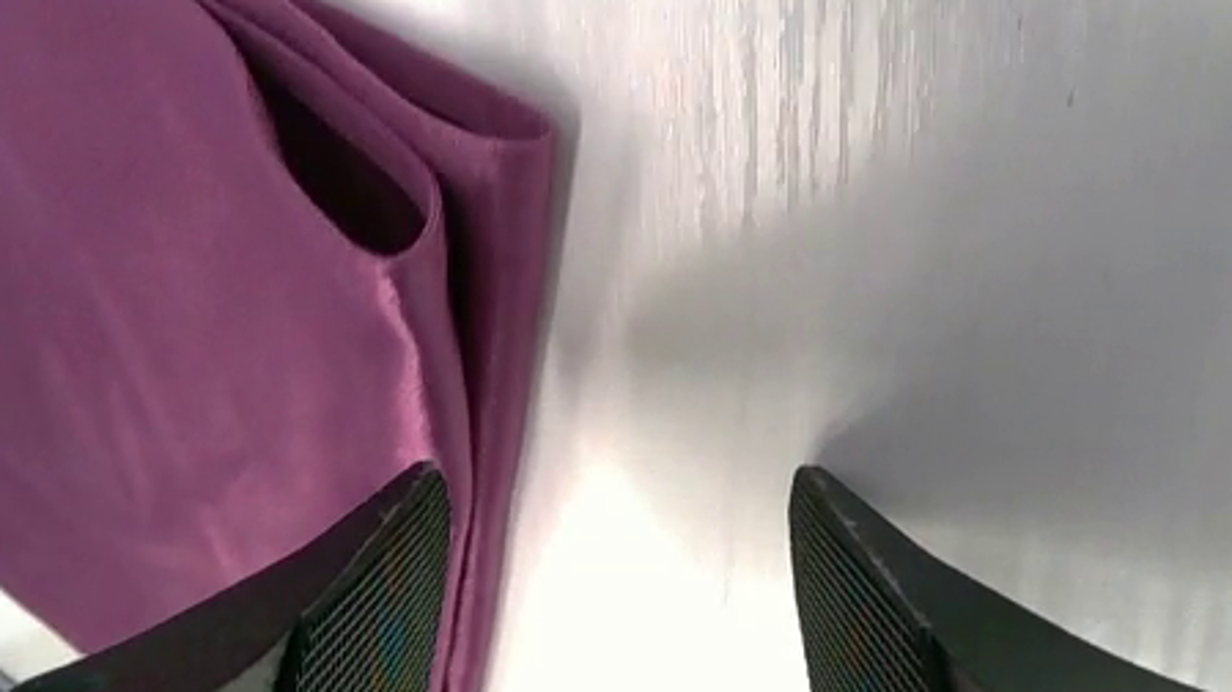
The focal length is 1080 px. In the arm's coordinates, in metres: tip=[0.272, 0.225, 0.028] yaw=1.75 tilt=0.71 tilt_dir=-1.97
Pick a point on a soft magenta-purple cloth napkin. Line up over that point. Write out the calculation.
Soft magenta-purple cloth napkin: at (193, 243)
Where the gripper would land: (675, 438)
Offset right in the picture ~ -0.109 m
Offset up in the picture ~ 0.006 m
Picture right, in the arm's axes = (cos(yaw), sin(yaw)) = (cos(1.75), sin(1.75)) = (-0.178, 0.984)
Picture up, in the arm's axes = (-sin(yaw), cos(yaw)) = (-0.984, -0.178)
Move = offset right * picture right + offset up * picture up = -0.109 * (-0.178, 0.984) + 0.006 * (-0.984, -0.178) = (0.013, -0.108) m
Goal = tip + move = (0.272, 0.225) + (0.013, -0.108) = (0.285, 0.117) m
Length of the move = sqrt(0.013**2 + (-0.108)**2) = 0.109 m
Lined up before the move (within 0.02 m)? 0.109 >= 0.02, so no
